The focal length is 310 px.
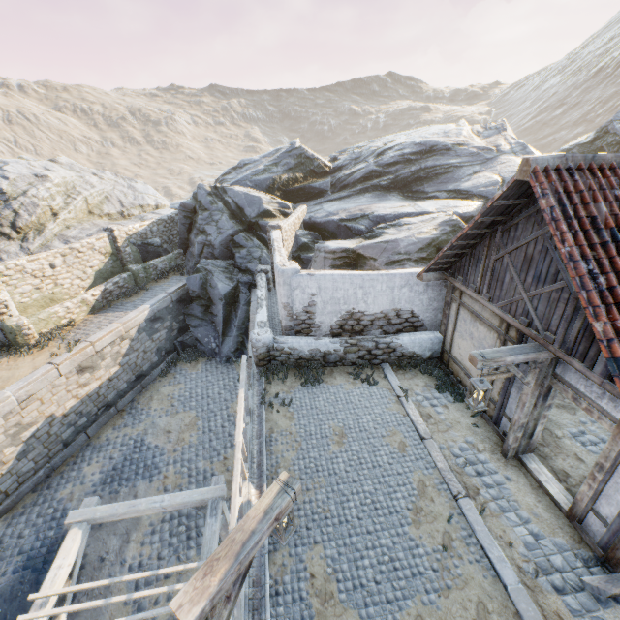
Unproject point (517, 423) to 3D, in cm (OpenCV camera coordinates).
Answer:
(428, 235, 639)

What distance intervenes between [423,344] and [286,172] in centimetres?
1741

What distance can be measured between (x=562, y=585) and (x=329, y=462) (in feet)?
13.9

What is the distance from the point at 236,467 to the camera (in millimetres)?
5770

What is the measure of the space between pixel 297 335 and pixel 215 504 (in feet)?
16.8

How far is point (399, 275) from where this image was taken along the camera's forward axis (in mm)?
9133

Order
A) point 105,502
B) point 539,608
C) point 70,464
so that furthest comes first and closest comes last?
point 70,464 > point 105,502 > point 539,608

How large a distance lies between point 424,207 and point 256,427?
46.7 feet

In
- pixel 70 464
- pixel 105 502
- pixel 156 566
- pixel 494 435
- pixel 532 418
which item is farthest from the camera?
pixel 70 464

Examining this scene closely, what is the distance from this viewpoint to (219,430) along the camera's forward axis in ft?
40.0

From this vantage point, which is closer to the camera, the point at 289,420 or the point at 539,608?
the point at 539,608

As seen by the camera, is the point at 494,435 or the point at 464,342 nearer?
the point at 494,435

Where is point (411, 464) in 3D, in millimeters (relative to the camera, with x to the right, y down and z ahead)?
(2258, 3446, 6914)

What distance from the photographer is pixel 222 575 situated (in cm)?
280

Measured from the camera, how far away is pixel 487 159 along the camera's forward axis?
1914 cm

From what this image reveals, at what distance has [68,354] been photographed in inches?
447

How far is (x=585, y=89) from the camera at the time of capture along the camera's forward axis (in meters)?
72.9

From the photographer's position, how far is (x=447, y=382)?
8.92m

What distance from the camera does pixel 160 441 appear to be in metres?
11.9

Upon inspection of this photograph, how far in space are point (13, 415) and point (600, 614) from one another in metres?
14.7

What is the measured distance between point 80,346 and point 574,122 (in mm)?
98463

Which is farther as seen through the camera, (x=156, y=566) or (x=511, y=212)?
(x=156, y=566)

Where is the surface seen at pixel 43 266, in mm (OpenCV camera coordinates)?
(-11367, -1836, 13203)
